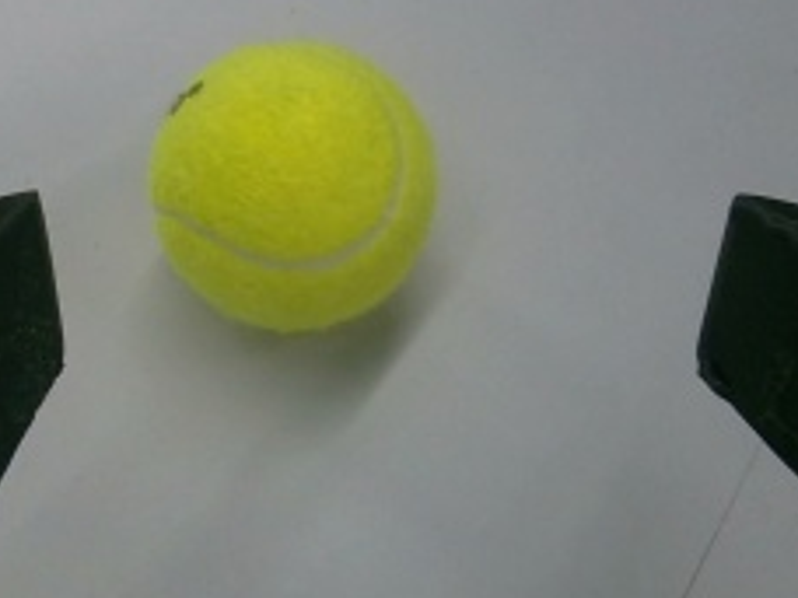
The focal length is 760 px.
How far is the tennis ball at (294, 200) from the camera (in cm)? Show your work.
Physical size ≈ 6.0 cm
Edges: (294, 43), (294, 330)
Apparent size = 330 − 43 = 287 px
Distance = focal length × physical size ÷ apparent size = 760 × 6.0 ÷ 287 = 15.9 cm
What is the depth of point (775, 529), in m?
0.18
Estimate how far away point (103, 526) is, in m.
0.17
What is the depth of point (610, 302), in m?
0.21
